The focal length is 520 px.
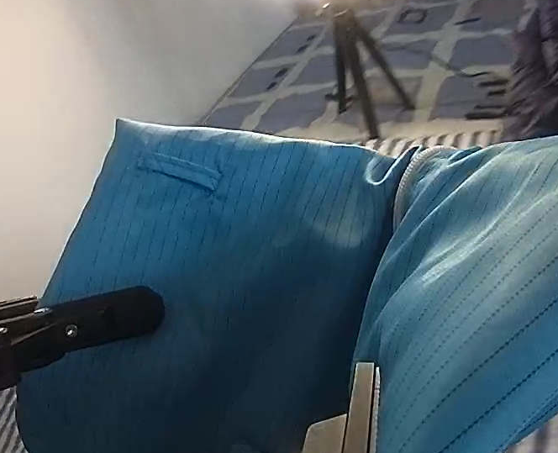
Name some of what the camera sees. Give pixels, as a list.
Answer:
- blue pinstriped garment [520,280]

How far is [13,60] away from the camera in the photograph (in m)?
0.696

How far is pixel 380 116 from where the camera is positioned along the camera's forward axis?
2.256ft

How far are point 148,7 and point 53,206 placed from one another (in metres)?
0.436

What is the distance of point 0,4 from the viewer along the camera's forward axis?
661 mm

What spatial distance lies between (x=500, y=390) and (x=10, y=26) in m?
0.836

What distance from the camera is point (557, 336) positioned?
65 mm

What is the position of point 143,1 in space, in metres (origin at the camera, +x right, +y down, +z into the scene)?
(-0.283, -0.432, 0.926)

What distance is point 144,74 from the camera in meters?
0.943

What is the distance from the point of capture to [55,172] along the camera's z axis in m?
0.778

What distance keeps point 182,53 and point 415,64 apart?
0.512 m

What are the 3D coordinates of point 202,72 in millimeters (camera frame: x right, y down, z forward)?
(-171, -323, 1066)

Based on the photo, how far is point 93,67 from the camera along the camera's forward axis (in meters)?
0.835

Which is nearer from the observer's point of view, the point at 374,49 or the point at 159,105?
the point at 374,49

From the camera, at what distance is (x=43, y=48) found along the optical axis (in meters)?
0.742
